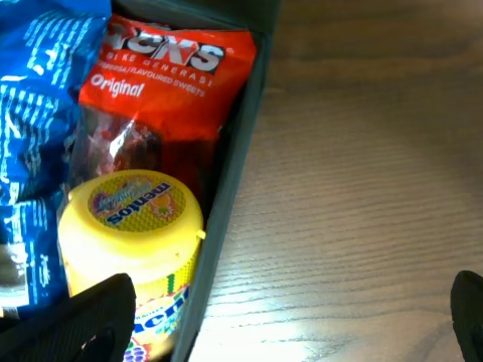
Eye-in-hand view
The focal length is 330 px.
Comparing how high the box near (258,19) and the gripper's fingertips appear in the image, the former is higher.
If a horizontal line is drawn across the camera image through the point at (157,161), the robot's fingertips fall below it.
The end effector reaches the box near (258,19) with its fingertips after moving 0.02 meters left, 0.08 meters up and 0.18 meters forward.
